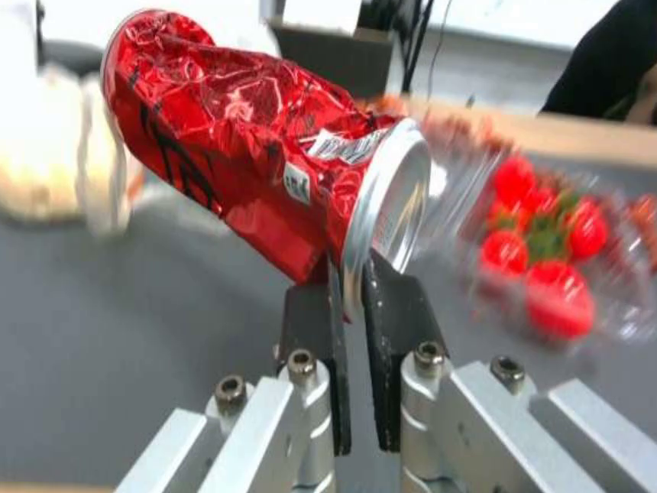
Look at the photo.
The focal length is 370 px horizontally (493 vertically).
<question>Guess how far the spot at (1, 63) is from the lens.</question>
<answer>Approximately 26.3 centimeters.</answer>
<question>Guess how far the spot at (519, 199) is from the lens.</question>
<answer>Approximately 28.4 centimeters.</answer>
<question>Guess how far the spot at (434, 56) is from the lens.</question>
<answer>Approximately 265.5 centimeters.</answer>
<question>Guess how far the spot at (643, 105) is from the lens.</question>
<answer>Approximately 149.8 centimeters.</answer>
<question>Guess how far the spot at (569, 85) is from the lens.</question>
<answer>Approximately 174.2 centimeters.</answer>
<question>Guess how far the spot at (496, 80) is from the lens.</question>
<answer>Approximately 276.8 centimeters.</answer>
